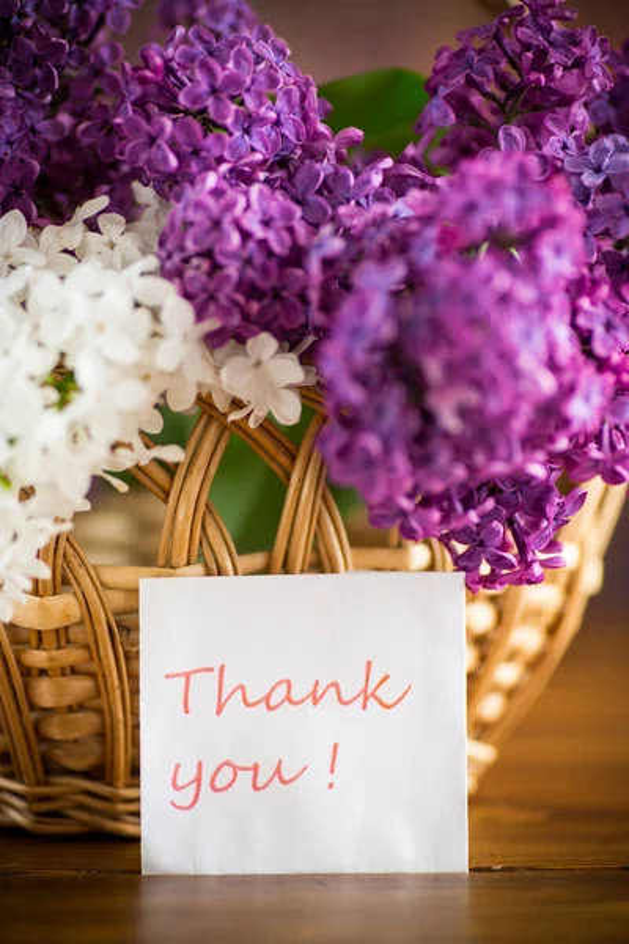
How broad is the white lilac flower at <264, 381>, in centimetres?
2.5 centimetres
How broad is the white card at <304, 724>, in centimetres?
8.7 centimetres
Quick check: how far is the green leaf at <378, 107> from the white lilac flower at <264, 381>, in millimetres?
167 millimetres
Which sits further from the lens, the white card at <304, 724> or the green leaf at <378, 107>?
the green leaf
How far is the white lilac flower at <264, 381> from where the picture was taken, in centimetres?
41.5 centimetres
